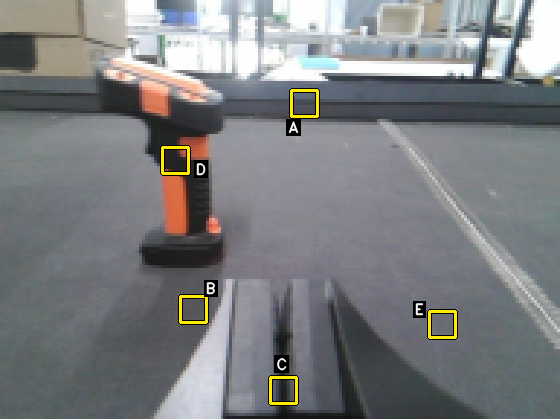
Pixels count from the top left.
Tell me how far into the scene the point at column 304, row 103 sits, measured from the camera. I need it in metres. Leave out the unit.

0.976

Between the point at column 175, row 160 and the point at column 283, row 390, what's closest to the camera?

point at column 283, row 390

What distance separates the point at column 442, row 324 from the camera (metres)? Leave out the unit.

0.344

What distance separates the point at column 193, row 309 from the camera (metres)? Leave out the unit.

0.355

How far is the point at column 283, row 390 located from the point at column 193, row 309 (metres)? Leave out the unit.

0.292

